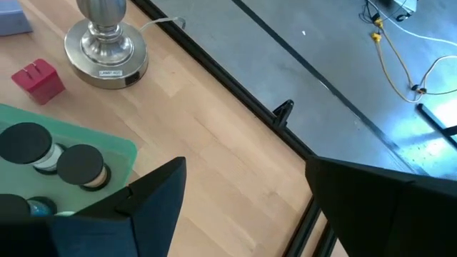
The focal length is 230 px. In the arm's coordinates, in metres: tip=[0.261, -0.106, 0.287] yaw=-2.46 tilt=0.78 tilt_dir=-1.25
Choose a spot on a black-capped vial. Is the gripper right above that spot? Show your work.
Black-capped vial: at (27, 146)
Going straight down, the gripper lands at: (172, 201)
Error right in the picture ~ -0.172 m
Error up in the picture ~ 0.047 m
Picture right, in the arm's axes = (cos(yaw), sin(yaw)) = (cos(-2.46), sin(-2.46)) = (-0.777, -0.630)
Picture up, in the arm's axes = (-sin(yaw), cos(yaw)) = (0.630, -0.777)
Move = error right * picture right + error up * picture up = -0.172 * (-0.777, -0.630) + 0.047 * (0.630, -0.777) = (0.163, 0.072) m
Goal = tip + move = (0.261, -0.106) + (0.163, 0.072) = (0.424, -0.034) m
Distance to move = sqrt(0.163**2 + 0.072**2) = 0.178 m
Lined up (within 0.02 m)? 0.178 >= 0.02, so no
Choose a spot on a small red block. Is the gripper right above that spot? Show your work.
Small red block: at (37, 78)
Going straight down, the gripper lands at: (172, 201)
Error right in the picture ~ -0.204 m
Error up in the picture ~ 0.153 m
Picture right, in the arm's axes = (cos(yaw), sin(yaw)) = (cos(-2.46), sin(-2.46)) = (-0.777, -0.630)
Picture up, in the arm's axes = (-sin(yaw), cos(yaw)) = (0.630, -0.777)
Move = error right * picture right + error up * picture up = -0.204 * (-0.777, -0.630) + 0.153 * (0.630, -0.777) = (0.255, 0.010) m
Goal = tip + move = (0.261, -0.106) + (0.255, 0.010) = (0.516, -0.096) m
Distance to move = sqrt(0.255**2 + 0.010**2) = 0.255 m
Lined up (within 0.02 m)? 0.255 >= 0.02, so no
